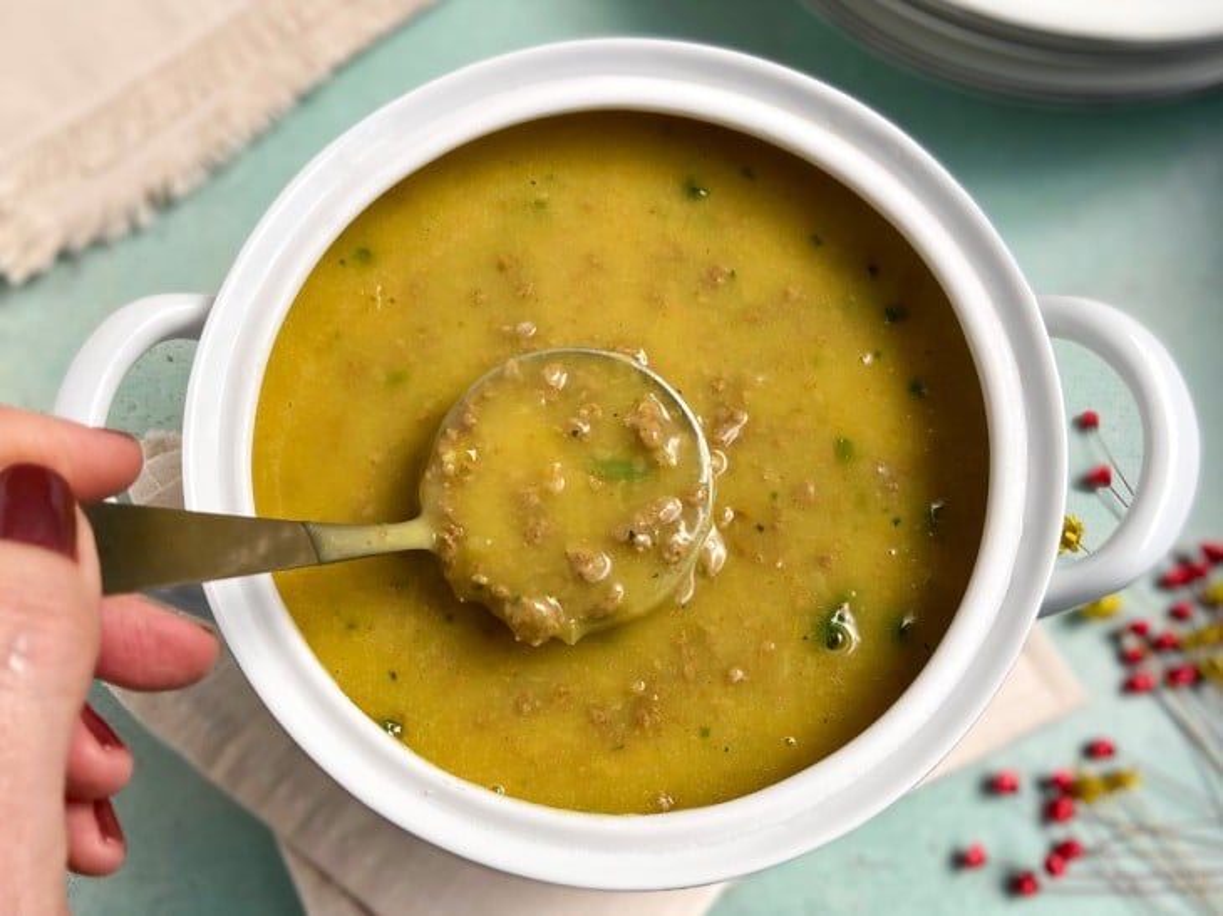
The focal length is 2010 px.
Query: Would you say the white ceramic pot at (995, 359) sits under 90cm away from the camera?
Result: Yes
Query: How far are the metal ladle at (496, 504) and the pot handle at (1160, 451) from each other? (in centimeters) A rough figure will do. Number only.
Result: 15
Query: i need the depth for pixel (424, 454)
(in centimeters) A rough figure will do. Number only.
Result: 45
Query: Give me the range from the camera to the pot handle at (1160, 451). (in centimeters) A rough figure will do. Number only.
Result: 45
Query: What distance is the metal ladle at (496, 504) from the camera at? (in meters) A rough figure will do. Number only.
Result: 0.44
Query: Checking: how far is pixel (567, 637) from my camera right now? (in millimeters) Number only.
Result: 439
